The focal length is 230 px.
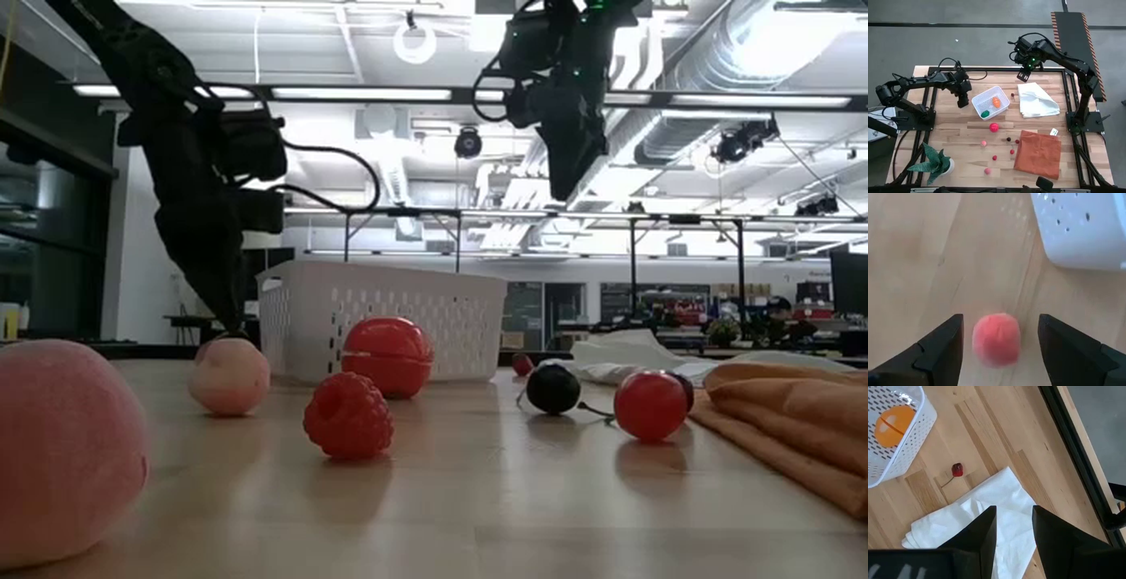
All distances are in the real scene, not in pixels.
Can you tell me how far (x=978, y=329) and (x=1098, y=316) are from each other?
0.09 metres

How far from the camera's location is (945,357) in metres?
0.07

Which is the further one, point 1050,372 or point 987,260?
point 987,260

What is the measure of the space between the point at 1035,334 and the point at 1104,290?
0.194 ft

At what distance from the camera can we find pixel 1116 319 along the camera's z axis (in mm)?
169

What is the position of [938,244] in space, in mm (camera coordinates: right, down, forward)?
(-38, -29, 146)

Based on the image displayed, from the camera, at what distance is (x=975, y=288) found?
0.15 meters

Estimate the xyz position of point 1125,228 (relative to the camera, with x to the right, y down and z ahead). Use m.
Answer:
(0.039, -0.018, 0.071)

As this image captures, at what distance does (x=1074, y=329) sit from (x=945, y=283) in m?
0.09

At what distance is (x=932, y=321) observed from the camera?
0.15 metres

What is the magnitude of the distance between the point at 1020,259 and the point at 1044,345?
0.237 feet

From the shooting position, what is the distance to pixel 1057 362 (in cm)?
8.7

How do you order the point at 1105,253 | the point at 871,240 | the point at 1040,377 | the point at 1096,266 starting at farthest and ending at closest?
the point at 1040,377
the point at 871,240
the point at 1096,266
the point at 1105,253

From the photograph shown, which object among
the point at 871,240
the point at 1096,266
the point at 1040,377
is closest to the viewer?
the point at 1096,266

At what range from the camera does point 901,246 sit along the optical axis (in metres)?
0.14

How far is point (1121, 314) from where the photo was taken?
16.9cm

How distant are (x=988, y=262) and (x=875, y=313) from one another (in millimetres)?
79

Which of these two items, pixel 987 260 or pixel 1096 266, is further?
pixel 987 260

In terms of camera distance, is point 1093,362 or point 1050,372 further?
point 1050,372

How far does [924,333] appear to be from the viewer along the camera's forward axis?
0.476 ft

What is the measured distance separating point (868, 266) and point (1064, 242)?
117mm

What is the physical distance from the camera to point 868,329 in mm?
139

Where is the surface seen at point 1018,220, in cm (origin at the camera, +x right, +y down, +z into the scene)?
(1.4, -4.6, 15.5)
